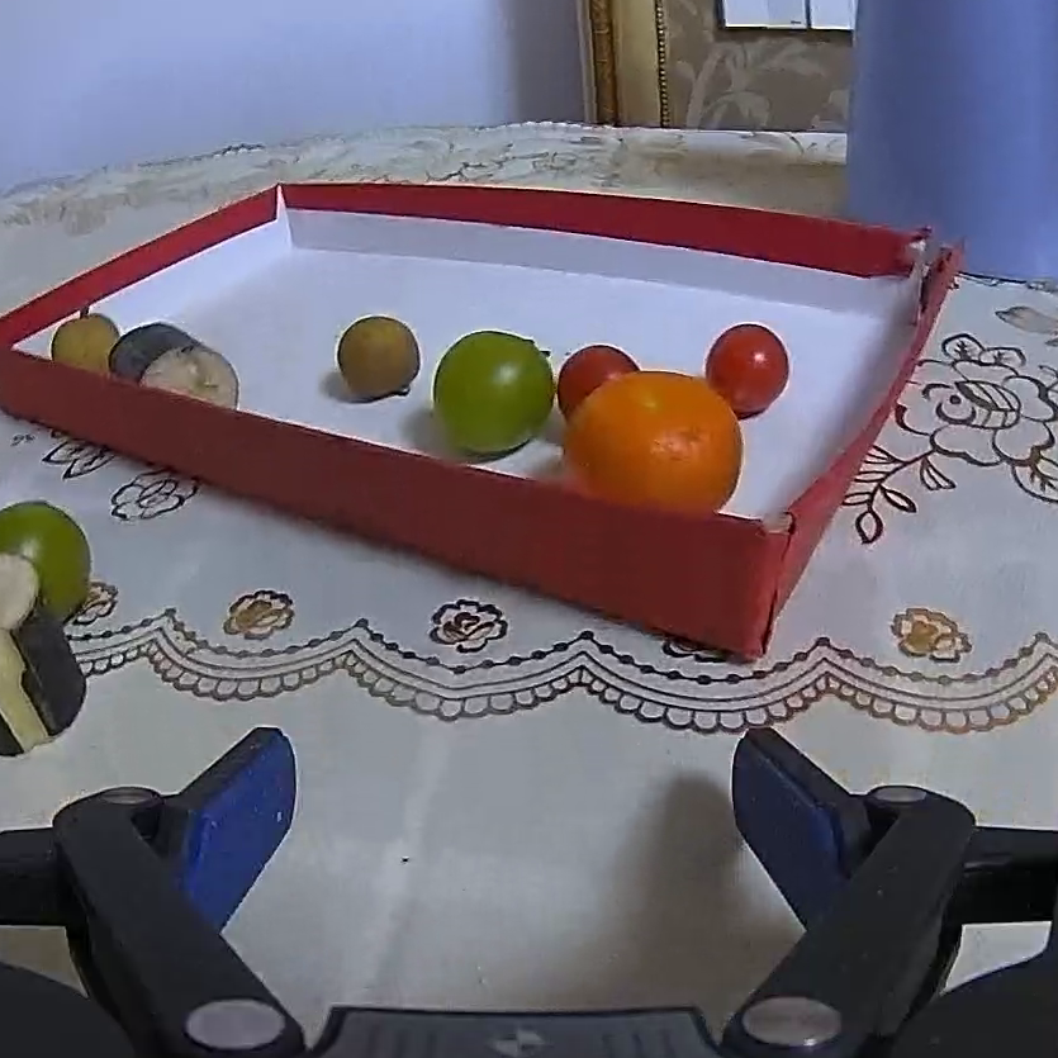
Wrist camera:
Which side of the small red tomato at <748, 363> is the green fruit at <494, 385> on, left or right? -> left
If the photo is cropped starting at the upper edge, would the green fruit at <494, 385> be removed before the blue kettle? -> no
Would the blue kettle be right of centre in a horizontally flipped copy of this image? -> no
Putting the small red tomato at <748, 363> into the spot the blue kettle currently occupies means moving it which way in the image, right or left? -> right
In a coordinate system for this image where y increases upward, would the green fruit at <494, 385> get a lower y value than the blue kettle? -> yes
